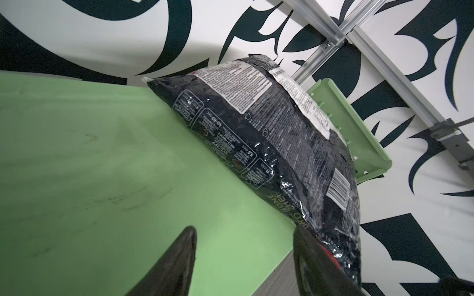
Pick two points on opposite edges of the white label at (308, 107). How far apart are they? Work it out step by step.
True size ≈ 11.3 cm
Edge pixels: (273, 68), (329, 130)
Size in the image = √((329 − 273)² + (130 − 68)²) = 84 px
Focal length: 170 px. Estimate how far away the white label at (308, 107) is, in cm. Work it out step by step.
Distance = focal length × true size / size in the image = 170 × 11.3 / 84 = 22.9 cm
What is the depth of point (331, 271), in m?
0.057
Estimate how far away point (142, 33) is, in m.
0.238
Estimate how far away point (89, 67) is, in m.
0.240
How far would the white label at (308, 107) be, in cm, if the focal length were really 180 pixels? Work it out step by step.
Distance = focal length × true size / size in the image = 180 × 11.3 / 84 = 24.2 cm
